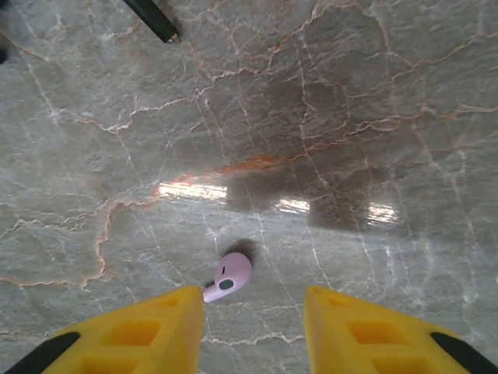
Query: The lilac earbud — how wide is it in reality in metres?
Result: 0.012 m.
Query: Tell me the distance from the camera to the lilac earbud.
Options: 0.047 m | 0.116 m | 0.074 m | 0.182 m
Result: 0.116 m
